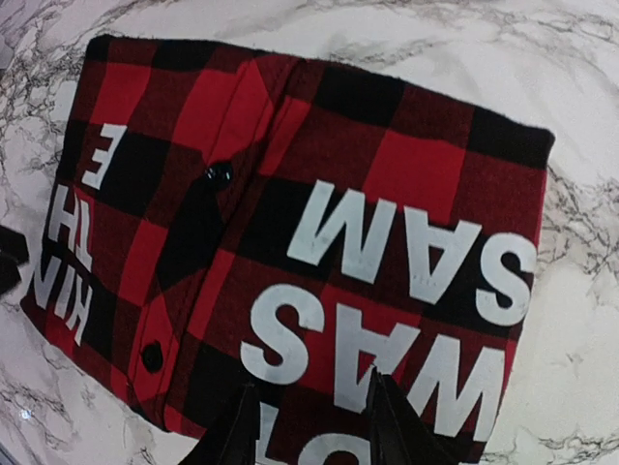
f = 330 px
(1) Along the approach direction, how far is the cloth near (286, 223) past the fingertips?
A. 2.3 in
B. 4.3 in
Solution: A
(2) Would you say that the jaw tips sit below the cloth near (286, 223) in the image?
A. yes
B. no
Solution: A
